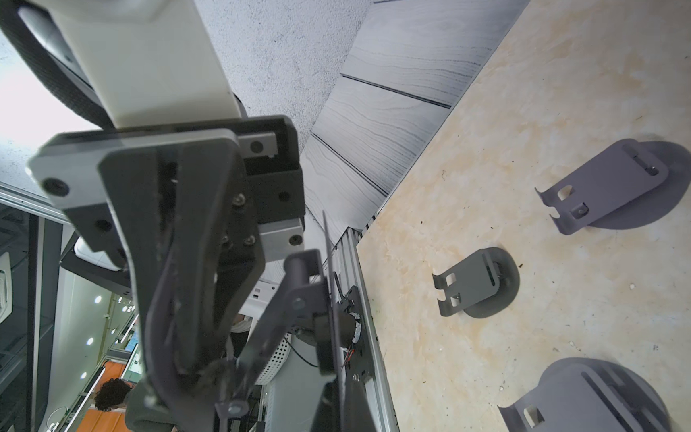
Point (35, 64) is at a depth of 13 cm.
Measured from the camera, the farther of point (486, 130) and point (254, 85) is point (254, 85).
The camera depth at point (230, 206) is 10 cm.
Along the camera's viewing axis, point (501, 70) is 46 cm out.
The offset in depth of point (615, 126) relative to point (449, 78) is -31 cm.
